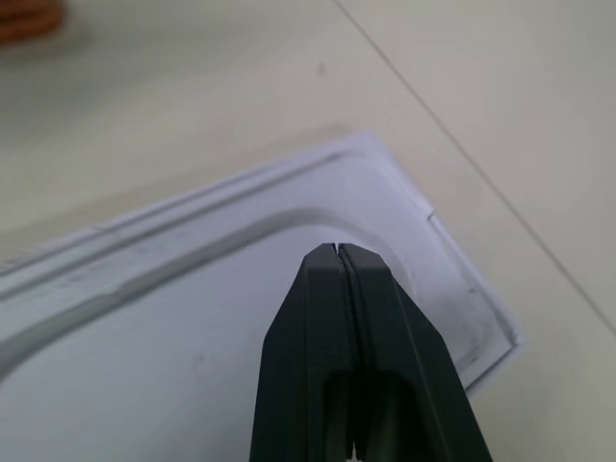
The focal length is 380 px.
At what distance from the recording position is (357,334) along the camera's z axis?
64 millimetres

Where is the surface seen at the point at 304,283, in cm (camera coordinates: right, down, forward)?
(0.0, 1.0, 7.4)

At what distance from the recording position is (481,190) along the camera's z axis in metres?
0.202

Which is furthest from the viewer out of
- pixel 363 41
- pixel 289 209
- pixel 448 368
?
pixel 363 41

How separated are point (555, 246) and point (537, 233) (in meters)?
0.012

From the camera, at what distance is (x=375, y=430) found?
0.199 ft

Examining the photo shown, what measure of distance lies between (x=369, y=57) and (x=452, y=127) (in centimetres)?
6.6

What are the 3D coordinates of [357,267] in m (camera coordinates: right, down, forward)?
(0.011, 0.007, 0.076)

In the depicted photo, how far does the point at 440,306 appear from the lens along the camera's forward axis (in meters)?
0.141

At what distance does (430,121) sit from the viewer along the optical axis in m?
0.217

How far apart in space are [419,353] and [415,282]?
8.5cm

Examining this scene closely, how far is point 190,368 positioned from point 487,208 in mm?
164

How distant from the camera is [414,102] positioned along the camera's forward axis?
222 millimetres

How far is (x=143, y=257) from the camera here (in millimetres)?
116

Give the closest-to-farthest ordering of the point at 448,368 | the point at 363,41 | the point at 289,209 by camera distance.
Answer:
the point at 448,368 → the point at 289,209 → the point at 363,41

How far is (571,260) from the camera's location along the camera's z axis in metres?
0.199

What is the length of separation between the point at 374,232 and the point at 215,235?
6.1 cm

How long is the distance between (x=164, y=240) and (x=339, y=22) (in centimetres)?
18.6

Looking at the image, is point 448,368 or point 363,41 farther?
point 363,41

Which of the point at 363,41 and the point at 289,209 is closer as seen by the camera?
the point at 289,209

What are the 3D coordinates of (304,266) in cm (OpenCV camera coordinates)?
(0.0, 0.7, 7.9)

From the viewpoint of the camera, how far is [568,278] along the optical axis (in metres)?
0.191
